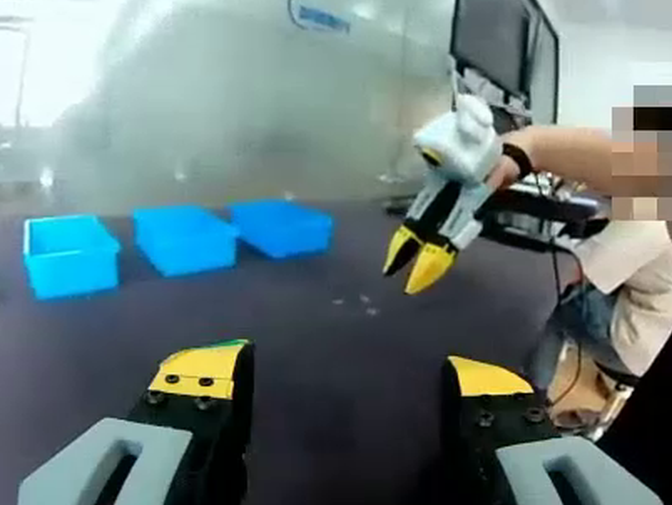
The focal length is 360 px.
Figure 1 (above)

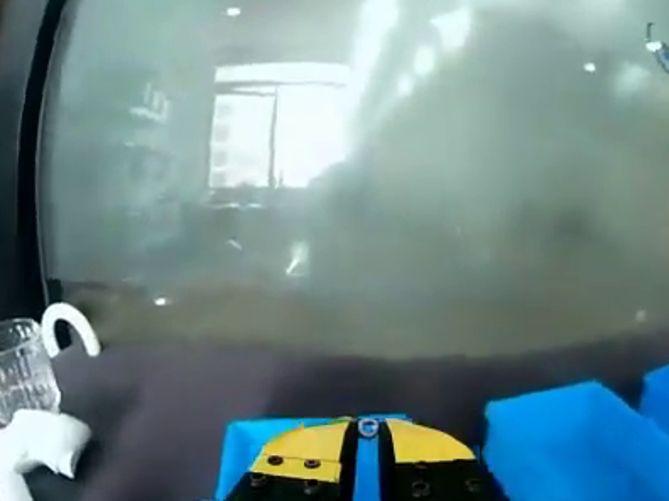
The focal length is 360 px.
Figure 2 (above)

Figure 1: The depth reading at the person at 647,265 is 63.2 cm.
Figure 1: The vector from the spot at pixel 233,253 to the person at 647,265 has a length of 92.9 cm.
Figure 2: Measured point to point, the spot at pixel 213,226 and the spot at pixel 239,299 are 9.1 cm apart.
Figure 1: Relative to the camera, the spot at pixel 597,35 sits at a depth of 234.4 cm.
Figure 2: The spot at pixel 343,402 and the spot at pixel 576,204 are 39.2 cm apart.
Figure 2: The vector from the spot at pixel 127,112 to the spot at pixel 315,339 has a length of 36.9 cm.
